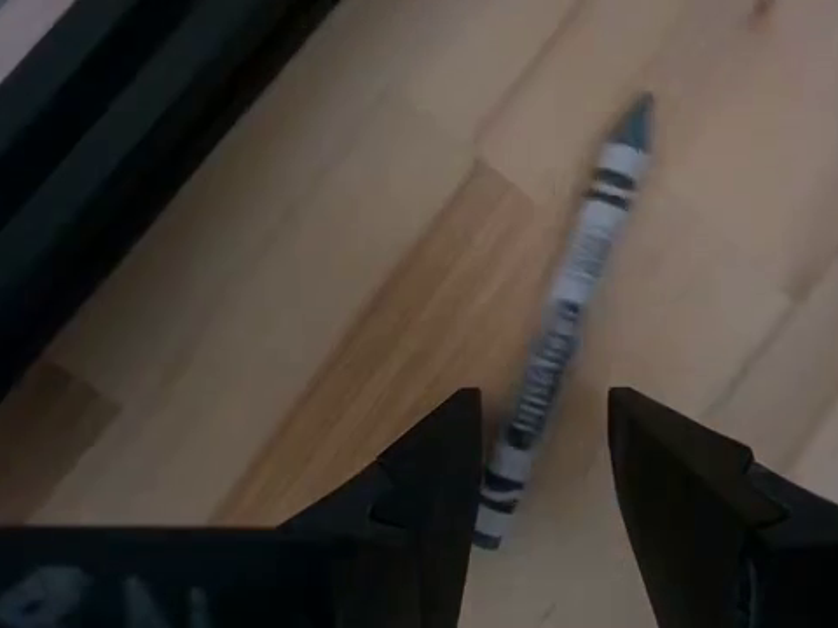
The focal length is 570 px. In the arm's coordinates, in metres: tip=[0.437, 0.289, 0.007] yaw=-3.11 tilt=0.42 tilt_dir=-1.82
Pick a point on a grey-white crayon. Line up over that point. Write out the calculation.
Grey-white crayon: at (571, 300)
Spot straight below the gripper: (555, 417)
Offset right in the image: about 0.002 m
Offset up in the image: about 0.022 m
Image right, in the arm's axes = (cos(yaw), sin(yaw)) = (cos(-3.11), sin(-3.11)) = (-1.000, -0.032)
Image up, in the arm's axes = (-sin(yaw), cos(yaw)) = (0.032, -1.000)
Move = offset right * image right + offset up * image up = 0.002 * (-1.000, -0.032) + 0.022 * (0.032, -1.000) = (-0.001, -0.022) m
Target = tip + move = (0.437, 0.289) + (-0.001, -0.022) = (0.436, 0.267) m
Distance to move = sqrt((-0.001)^2 + (-0.022)^2) = 0.022 m
Already lined up (within 0.02 m)? 0.022 >= 0.02, so no
